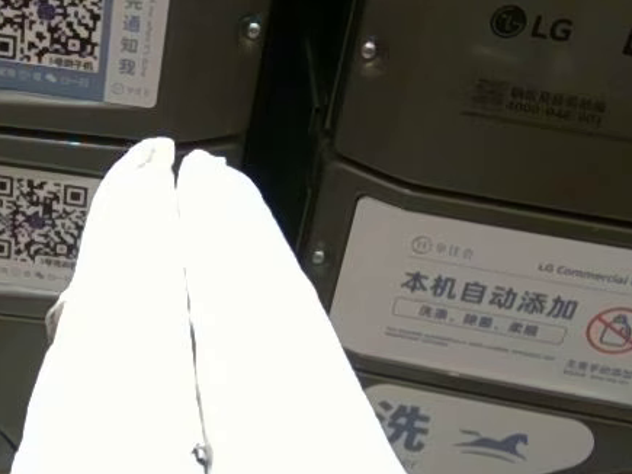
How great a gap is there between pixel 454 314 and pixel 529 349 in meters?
0.05

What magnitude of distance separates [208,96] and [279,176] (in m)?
0.09

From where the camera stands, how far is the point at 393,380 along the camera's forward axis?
0.63m

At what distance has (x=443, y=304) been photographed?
23.62 inches

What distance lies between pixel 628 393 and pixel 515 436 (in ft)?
0.23

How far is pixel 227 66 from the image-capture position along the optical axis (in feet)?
1.77

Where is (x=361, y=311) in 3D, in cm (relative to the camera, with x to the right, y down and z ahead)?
(2.4, 4.5, 60.7)

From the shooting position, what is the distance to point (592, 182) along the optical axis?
55.7cm

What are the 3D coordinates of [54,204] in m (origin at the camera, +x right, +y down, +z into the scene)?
(-0.156, -0.020, 0.560)

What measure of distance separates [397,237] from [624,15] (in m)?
0.16

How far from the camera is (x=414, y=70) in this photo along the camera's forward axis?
1.740ft

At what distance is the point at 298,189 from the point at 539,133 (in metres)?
0.15

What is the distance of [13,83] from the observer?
0.52 meters

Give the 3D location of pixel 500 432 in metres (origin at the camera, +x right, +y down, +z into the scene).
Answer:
(0.111, 0.124, 0.650)

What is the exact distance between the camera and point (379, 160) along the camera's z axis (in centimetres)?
55.9

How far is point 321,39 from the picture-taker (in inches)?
22.38

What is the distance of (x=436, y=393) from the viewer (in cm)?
63.4
